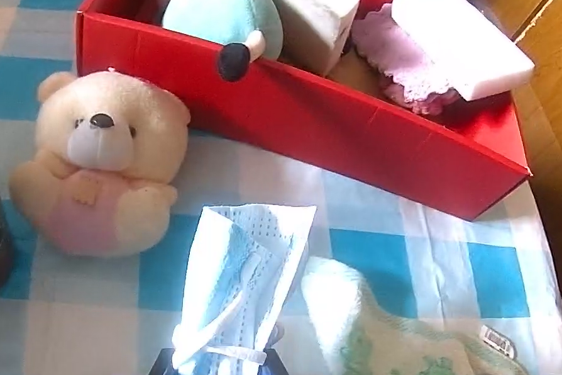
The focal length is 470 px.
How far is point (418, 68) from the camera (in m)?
0.282
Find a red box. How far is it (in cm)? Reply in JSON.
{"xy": [458, 162], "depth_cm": 25.4}
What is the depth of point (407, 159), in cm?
26.4
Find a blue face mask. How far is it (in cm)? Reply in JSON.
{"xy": [248, 250], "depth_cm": 13.2}
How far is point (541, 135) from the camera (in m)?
0.694
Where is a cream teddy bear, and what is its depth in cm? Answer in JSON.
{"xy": [95, 190], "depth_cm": 20.9}
